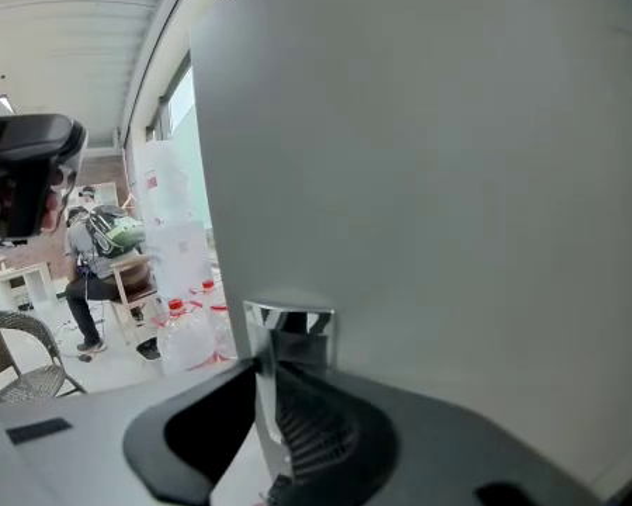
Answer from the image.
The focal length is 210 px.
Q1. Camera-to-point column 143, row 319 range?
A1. 162.6 cm

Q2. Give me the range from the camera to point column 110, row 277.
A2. 103.5 cm

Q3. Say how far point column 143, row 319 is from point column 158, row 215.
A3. 135.7 cm

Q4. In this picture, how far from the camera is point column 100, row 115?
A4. 196.7 cm

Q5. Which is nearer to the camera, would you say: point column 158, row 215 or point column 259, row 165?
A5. point column 259, row 165

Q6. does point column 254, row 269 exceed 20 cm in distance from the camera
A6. no

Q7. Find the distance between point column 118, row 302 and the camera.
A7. 110.8 cm

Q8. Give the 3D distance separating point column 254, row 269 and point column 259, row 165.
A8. 4.9 cm

